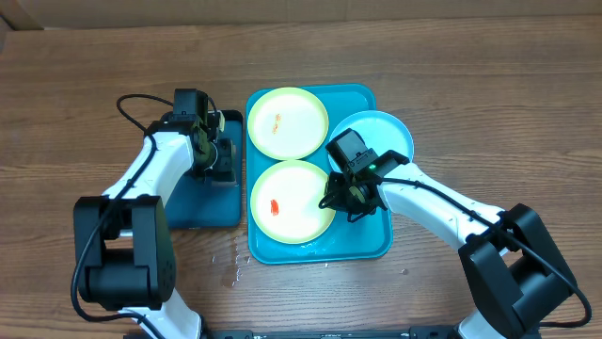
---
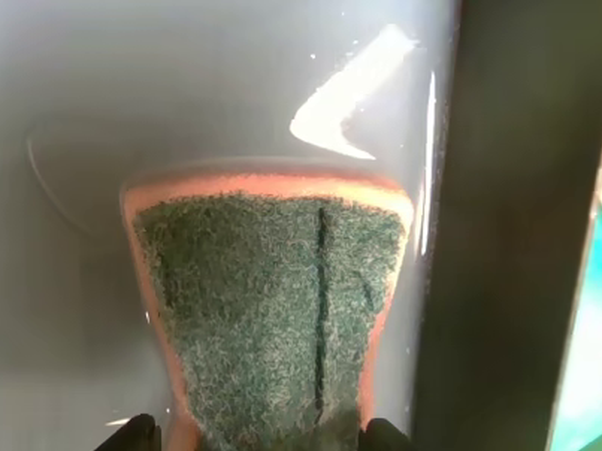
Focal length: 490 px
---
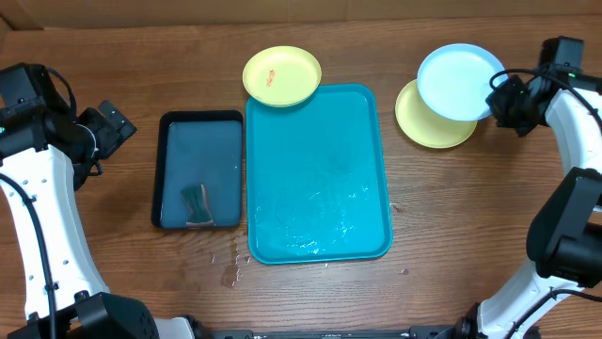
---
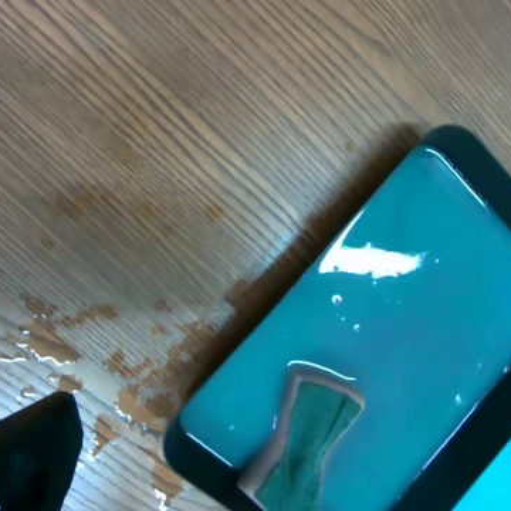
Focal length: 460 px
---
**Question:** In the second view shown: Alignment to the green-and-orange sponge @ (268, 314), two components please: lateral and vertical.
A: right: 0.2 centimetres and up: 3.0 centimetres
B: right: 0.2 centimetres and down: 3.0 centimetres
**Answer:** A

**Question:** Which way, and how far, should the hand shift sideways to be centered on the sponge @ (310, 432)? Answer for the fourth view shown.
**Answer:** Right: 0.4 centimetres.

